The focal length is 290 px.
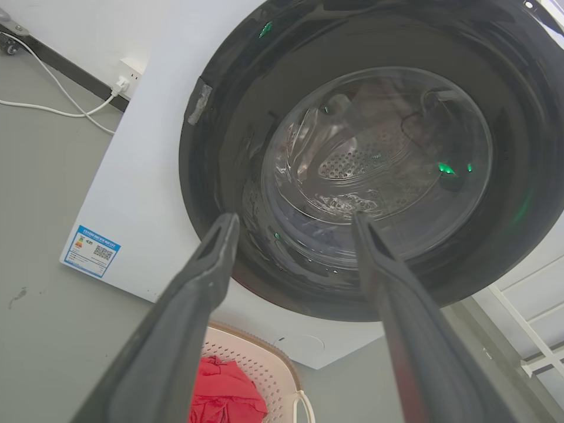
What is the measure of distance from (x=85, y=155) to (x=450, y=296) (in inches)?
35.90

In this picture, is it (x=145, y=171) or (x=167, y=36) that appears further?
(x=145, y=171)

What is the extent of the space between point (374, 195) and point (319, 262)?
5.61 inches

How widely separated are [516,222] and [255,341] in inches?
17.83

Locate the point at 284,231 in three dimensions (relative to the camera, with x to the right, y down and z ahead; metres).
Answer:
(0.003, 0.032, 0.452)

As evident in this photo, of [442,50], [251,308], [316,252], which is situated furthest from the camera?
[251,308]

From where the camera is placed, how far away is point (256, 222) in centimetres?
42.7

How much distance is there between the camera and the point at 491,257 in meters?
0.403

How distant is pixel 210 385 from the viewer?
471 millimetres

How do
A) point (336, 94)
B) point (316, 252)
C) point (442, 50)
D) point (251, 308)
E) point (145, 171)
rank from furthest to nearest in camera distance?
point (251, 308) → point (316, 252) → point (145, 171) → point (336, 94) → point (442, 50)

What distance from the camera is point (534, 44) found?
0.831ft

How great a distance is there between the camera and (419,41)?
27.2 centimetres

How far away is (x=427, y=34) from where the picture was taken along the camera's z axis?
0.874 ft

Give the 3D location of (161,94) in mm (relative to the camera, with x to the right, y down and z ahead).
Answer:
(-139, -135, 336)

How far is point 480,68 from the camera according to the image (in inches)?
10.96

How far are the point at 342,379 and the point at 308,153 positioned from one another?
25.54 inches

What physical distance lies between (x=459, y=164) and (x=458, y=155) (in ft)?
0.045

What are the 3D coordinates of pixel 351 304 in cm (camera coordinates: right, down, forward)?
(11.8, 15.8, 48.7)

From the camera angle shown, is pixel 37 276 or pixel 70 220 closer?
pixel 37 276

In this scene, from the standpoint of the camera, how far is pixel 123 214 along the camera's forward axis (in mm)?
455

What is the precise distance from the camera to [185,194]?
0.381m

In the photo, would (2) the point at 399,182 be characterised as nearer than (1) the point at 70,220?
Yes

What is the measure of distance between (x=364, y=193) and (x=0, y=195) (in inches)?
27.83
